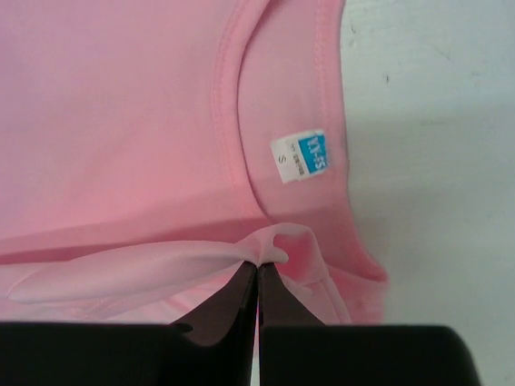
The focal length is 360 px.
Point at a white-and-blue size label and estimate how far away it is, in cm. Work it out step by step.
Pixel: (302, 157)
Endpoints: (276, 163), (325, 148)
Size in the image = √((325 − 276)² + (163 − 148)²) = 51 px
Physical size ≈ 2.7 cm
Depth = focal length × physical size / size in the image = 360 × 2.7 / 51 = 19.1 cm
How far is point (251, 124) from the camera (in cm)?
18.6
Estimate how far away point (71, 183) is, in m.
0.202
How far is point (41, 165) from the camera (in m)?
0.201
